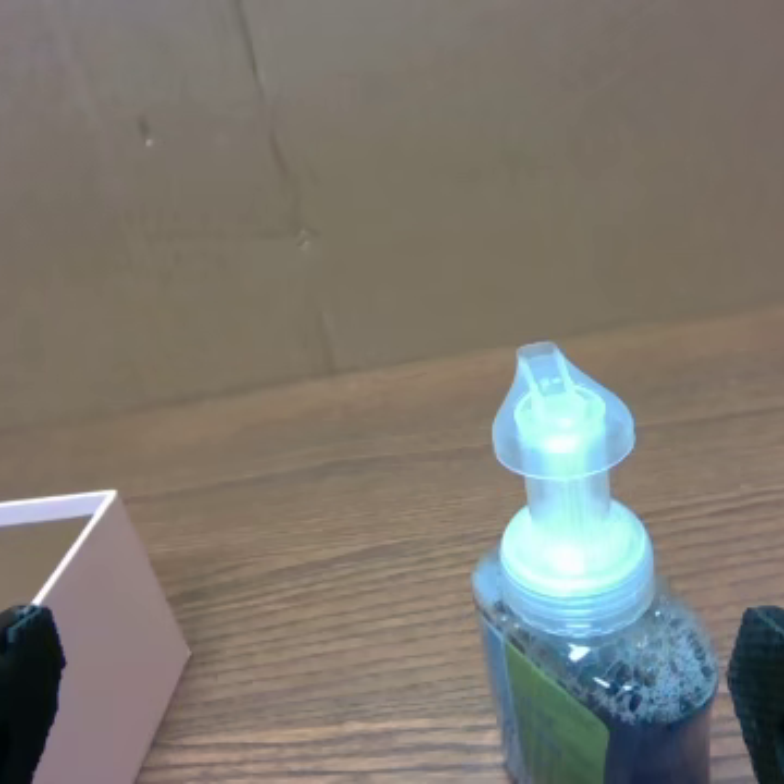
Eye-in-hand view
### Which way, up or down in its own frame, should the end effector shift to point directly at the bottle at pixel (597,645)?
For pointing at the bottle at pixel (597,645), the required vertical shift in the gripper's frame is down.

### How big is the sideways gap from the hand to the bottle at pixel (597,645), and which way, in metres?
0.056 metres right to line up with the bottle at pixel (597,645).

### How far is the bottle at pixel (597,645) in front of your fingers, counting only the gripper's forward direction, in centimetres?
The bottle at pixel (597,645) is 7.2 centimetres ahead.

